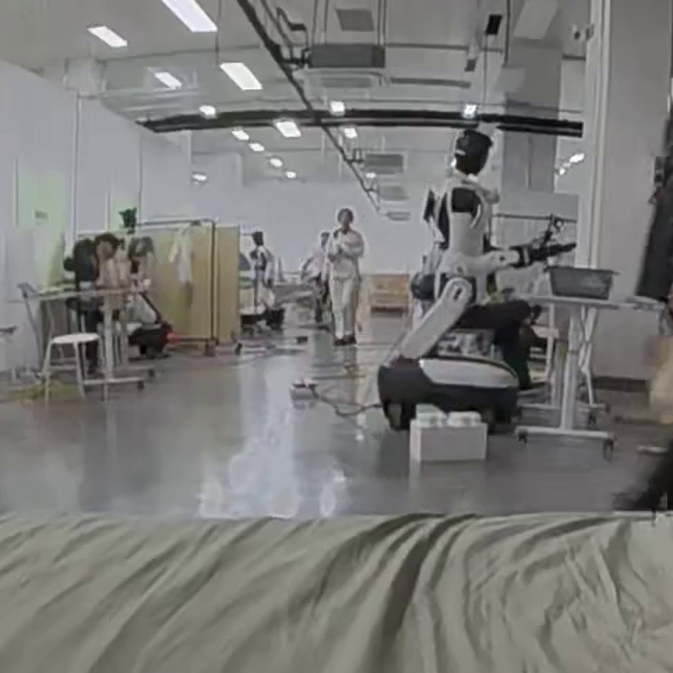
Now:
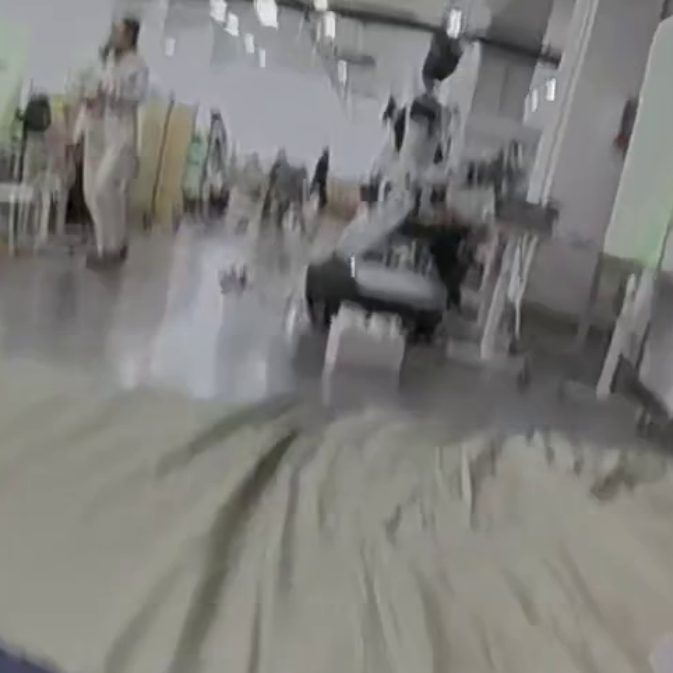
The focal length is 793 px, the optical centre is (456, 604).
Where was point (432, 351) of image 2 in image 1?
[511, 434]
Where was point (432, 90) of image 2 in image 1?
[469, 179]
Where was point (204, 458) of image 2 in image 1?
[336, 590]
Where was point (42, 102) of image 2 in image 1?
[88, 246]
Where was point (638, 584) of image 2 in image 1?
out of view
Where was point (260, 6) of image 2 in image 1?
[280, 123]
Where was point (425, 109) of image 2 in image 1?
[465, 199]
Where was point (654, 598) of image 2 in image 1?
out of view
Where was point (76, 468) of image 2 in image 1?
[205, 618]
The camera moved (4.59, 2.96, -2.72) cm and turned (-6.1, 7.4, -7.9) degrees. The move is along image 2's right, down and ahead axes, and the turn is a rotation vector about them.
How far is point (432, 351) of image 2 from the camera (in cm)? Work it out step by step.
Match in image 1: (511, 434)
Lens distortion: too large to triangulate
Depth by eye ≈ 388.6 cm
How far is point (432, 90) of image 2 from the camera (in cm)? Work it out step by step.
Match in image 1: (469, 179)
Lens distortion: too large to triangulate
Depth by eye ≈ 329.9 cm
